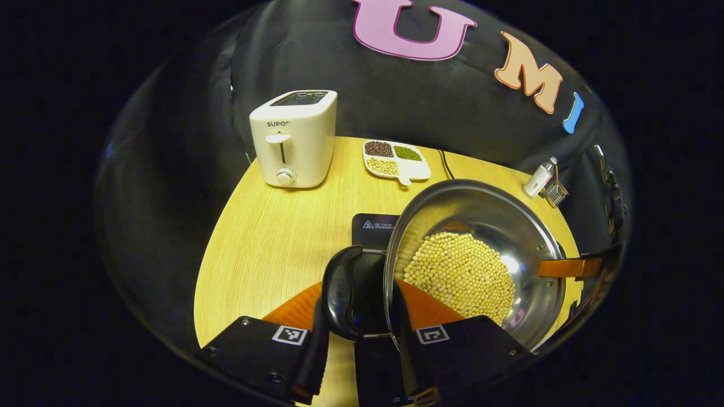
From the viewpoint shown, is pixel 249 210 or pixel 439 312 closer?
pixel 439 312

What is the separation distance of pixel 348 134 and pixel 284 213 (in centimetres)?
31.8

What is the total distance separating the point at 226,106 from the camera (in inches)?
11.83

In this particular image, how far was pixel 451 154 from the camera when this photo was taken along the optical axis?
0.50 m

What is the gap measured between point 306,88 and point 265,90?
11.0 cm

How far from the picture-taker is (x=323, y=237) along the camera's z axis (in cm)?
26.3

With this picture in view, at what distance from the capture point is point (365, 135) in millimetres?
470

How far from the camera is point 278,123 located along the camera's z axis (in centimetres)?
20.5

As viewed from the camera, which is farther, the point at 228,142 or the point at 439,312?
the point at 228,142

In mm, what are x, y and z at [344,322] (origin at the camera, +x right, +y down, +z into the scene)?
(-11, 81, 90)

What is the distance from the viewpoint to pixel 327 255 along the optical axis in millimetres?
244

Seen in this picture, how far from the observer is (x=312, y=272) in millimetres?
224

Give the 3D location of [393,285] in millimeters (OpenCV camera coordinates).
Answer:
(24, 68, 126)

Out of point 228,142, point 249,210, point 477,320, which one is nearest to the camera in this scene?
point 477,320

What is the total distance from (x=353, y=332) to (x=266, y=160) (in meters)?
0.28

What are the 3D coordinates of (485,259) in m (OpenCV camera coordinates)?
(0.172, 0.082, 0.199)

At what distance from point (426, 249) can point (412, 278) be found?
45 mm

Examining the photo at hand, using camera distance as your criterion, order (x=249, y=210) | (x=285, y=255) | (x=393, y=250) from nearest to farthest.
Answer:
(x=393, y=250)
(x=285, y=255)
(x=249, y=210)

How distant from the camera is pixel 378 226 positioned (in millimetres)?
230

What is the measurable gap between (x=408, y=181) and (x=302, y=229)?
0.23m

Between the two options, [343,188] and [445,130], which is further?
[445,130]

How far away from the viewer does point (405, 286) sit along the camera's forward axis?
4.76 inches

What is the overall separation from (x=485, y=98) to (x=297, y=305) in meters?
0.60
